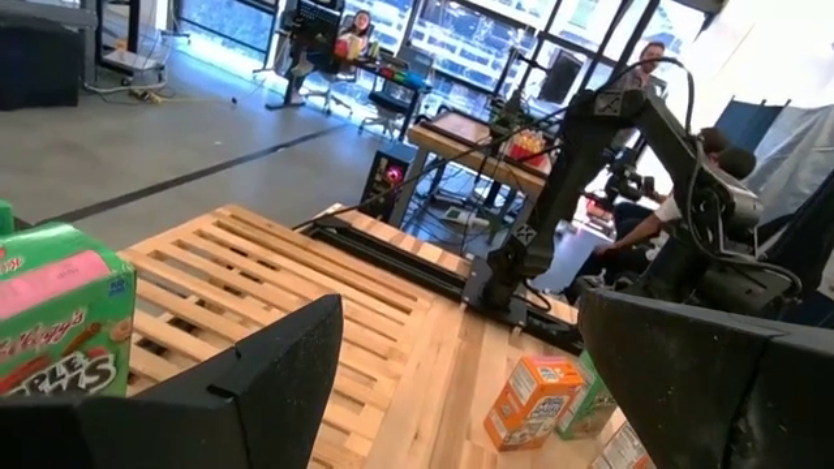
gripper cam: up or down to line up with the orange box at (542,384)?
down
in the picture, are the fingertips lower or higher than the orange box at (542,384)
higher
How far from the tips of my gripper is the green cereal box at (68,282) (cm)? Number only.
13.2
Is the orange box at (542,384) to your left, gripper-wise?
no
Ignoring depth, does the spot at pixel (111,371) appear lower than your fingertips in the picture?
yes
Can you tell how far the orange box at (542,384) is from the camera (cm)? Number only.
47.0
